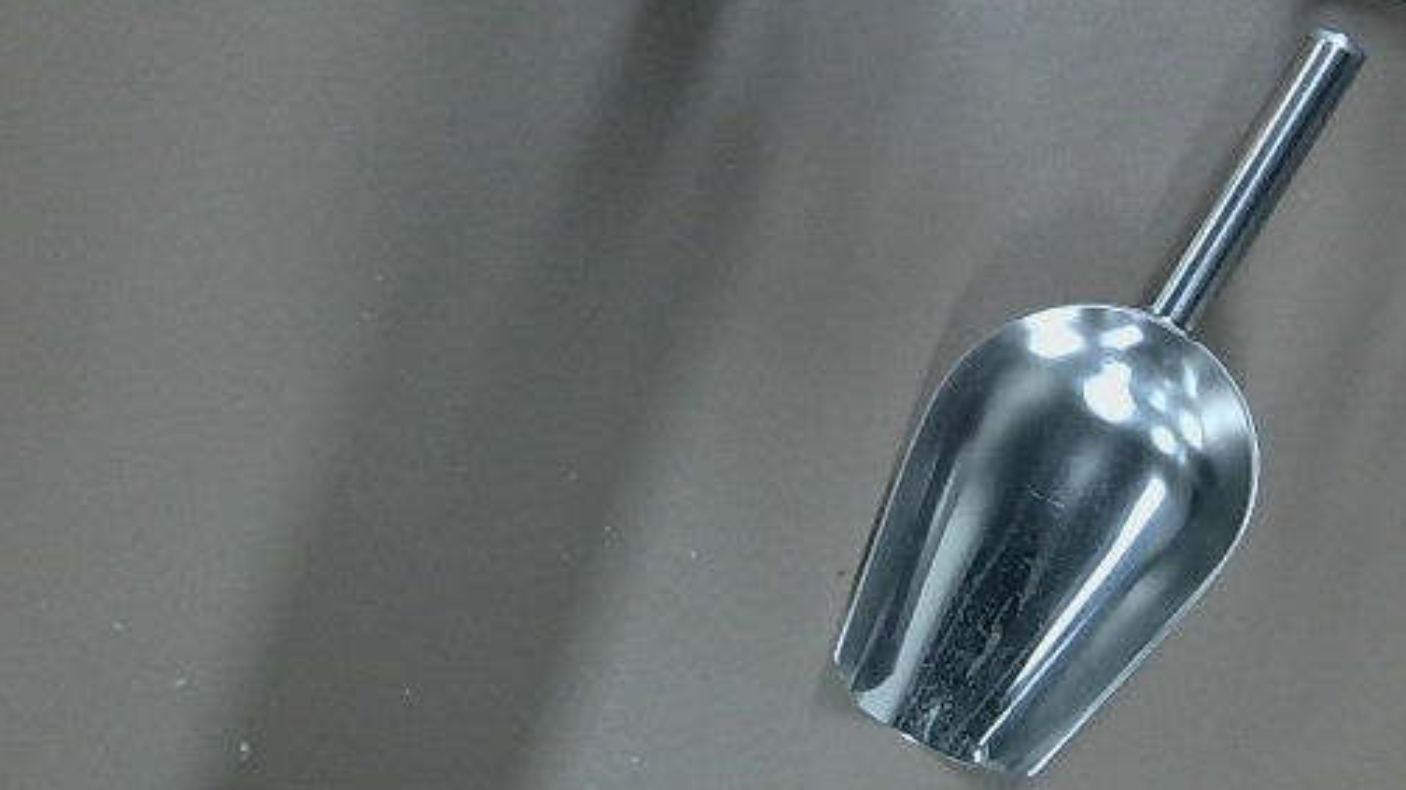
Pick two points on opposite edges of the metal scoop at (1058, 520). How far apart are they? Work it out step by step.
Real size ≈ 21.6 cm
Opposite edges: (943, 752), (1271, 95)
Size in the image = √((1271 - 943)² + (752 - 95)²) = 734 px
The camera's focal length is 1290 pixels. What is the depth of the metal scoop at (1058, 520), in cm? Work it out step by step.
Distance from the camera = focal length × real size / size in the image = 1290 × 21.6 / 734 = 38.0 cm
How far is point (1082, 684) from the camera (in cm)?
38.0
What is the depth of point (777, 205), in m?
0.401
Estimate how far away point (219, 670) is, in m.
0.381
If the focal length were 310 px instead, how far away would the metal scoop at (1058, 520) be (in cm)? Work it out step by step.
Distance from the camera = focal length × real size / size in the image = 310 × 21.6 / 734 = 9.1 cm
